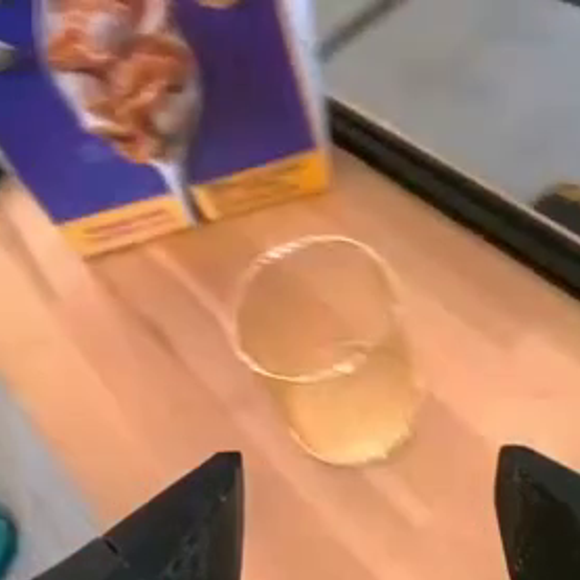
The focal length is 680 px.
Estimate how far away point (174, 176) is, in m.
0.457
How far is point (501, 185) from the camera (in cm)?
155.1
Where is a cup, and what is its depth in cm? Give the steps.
Location: (321, 333)
Edges: (299, 239), (350, 463)
Span in pixels = sqrt((350 - 299)**2 + (463 - 239)**2) = 230 px
True span ~ 12.7 cm
Distance = focal length * true span / span in pixels = 680 * 12.7 / 230 = 37.5 cm
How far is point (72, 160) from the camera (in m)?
0.438
